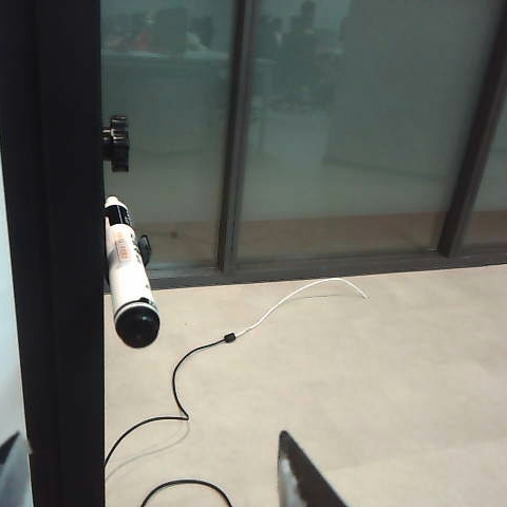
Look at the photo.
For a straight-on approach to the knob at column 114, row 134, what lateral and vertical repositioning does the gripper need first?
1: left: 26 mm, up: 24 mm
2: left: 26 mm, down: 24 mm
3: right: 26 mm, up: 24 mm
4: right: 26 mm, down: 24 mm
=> 1
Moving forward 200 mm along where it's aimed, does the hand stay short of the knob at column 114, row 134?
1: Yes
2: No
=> 2
